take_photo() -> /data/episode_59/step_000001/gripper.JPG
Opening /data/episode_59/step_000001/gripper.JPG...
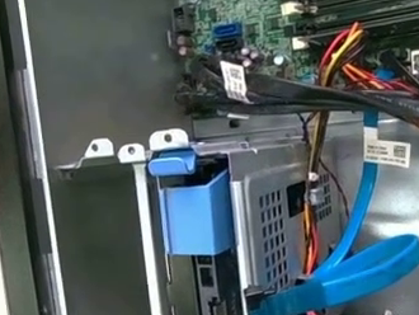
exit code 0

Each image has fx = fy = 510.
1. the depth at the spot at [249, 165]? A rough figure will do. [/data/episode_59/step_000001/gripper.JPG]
21 cm
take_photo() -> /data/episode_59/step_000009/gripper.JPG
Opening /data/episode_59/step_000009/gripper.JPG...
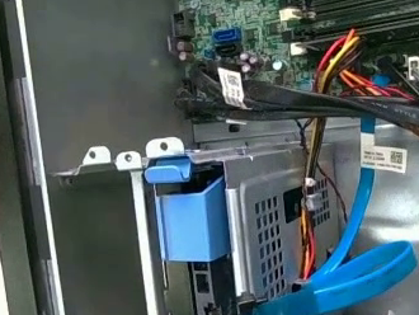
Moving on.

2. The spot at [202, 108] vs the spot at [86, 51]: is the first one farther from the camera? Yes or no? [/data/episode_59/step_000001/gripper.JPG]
yes
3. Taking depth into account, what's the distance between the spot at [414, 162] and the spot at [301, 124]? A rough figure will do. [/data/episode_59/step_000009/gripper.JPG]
9 cm
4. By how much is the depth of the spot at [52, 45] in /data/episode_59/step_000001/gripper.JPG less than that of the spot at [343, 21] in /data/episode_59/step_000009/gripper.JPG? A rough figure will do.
6 cm
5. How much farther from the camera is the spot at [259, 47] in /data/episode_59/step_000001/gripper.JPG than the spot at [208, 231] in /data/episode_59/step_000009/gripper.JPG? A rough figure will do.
13 cm
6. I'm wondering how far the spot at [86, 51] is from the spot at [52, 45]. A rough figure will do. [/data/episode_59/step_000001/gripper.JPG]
3 cm
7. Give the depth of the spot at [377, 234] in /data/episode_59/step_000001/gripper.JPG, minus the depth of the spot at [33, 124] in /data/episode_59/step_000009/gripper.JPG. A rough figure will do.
9 cm
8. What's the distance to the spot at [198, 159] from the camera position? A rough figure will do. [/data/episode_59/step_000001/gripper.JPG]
19 cm
